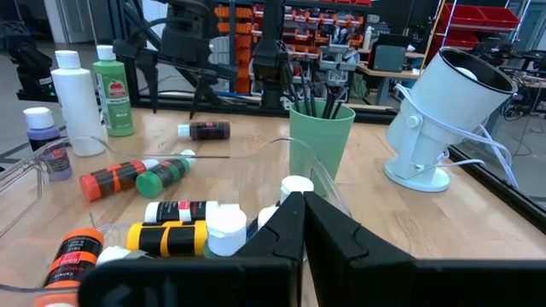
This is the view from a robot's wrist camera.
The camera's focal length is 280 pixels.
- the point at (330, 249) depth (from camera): 69mm
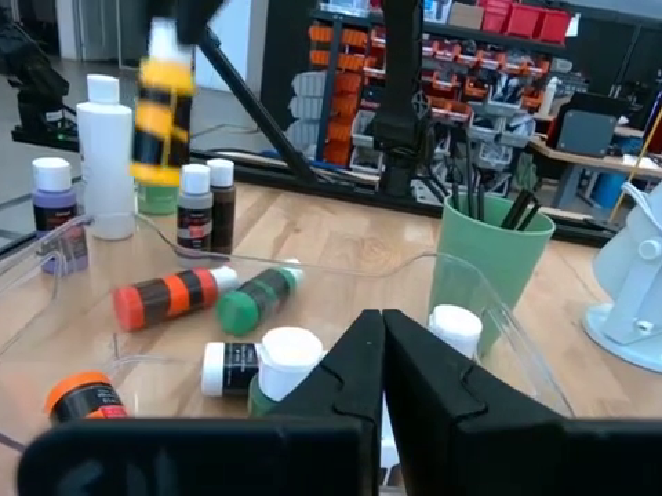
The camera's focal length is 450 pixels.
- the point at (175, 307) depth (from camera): 362mm
